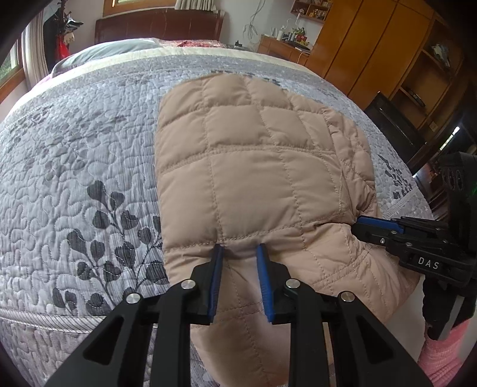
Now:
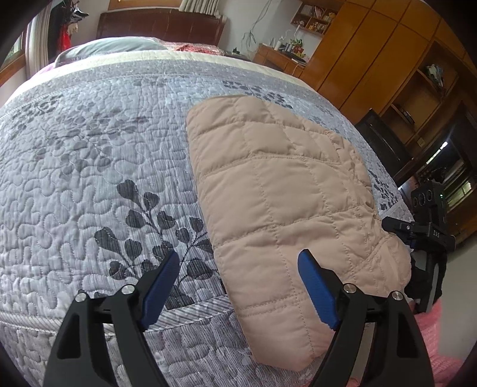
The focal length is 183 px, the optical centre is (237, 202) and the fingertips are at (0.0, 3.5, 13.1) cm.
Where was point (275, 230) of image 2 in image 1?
[225, 243]
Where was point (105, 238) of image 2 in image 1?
[75, 239]
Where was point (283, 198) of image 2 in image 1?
[238, 204]
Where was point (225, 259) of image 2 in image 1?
[171, 266]
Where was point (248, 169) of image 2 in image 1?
[202, 168]
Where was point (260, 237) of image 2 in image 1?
[208, 249]
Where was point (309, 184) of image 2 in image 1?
[278, 184]
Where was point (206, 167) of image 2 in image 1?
[162, 164]
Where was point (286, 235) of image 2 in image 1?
[238, 249]
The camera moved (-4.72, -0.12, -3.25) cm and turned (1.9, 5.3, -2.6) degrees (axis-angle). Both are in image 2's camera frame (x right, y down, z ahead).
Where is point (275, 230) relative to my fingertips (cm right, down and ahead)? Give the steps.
Match in image 1: (225, 243)
Lens distortion: small
With the camera's turn undone = (225, 243) rotated by (-1.9, -5.3, 2.6) degrees = (206, 249)
Parallax in x = 206 - 275 = -69 px
Pixels from centre = 206 - 237 = -31 px
Depth = (focal length × move right - pixels from centre × move ahead) / parallax = (183 × (-4.72) - (-31) × (-3.25)) / (-69) = (-863.76 - 100.75) / (-69) = -964.51 / (-69) = 14.0 cm
Right of the camera = (x - centre x) × depth / focal length = (275 - 237) × 14.0 / 183 = 2.9 cm
Down from the camera = (y - centre y) × depth / focal length = (230 - 202) × 14.0 / 183 = 2.1 cm
From the fingertips = (right, down, depth) - fingertips = (2.9, 2.1, 14.0) - (0.0, 3.5, 13.1) = (2.9, -1.4, 0.9) cm
Would closing now pinch that exact spot? maybe
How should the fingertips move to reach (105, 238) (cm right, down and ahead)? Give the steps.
Match in image 1: (75, 239)
Lens distortion: too large to triangulate
Estimated depth ≈ 14.2 cm
Right of the camera ≈ -12.9 cm
Down from the camera ≈ 3.5 cm
From the fingertips = (right, down, depth) - fingertips = (-12.9, 3.5, 14.2) - (0.0, 3.5, 13.1) = (-12.9, 0.0, 1.1) cm
Would closing now pinch that exact spot? no
